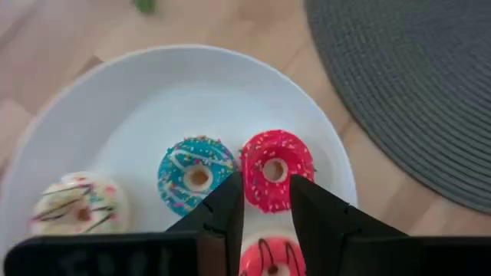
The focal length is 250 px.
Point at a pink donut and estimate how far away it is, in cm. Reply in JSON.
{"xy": [275, 148], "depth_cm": 15.4}
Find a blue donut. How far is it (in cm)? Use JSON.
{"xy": [198, 156], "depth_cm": 14.4}
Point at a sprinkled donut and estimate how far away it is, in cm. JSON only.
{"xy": [82, 207], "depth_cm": 13.9}
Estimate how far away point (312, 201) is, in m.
0.08
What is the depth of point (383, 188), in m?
0.19
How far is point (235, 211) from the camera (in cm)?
7.2
